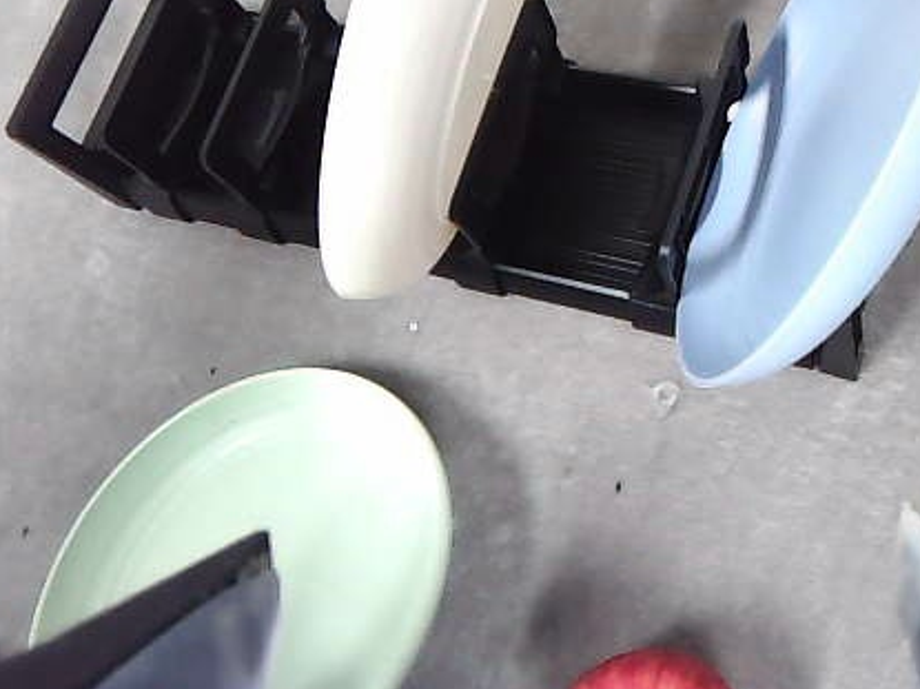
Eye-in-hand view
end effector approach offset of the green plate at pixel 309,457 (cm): 30.3
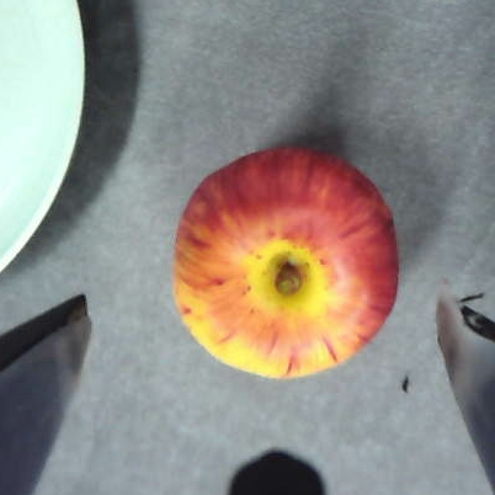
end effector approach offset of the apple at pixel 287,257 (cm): 2.4
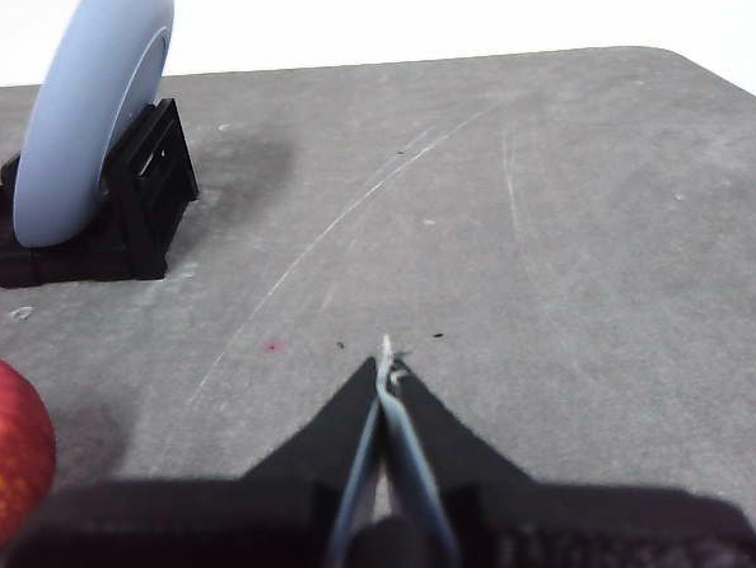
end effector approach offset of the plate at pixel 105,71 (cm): 18.1
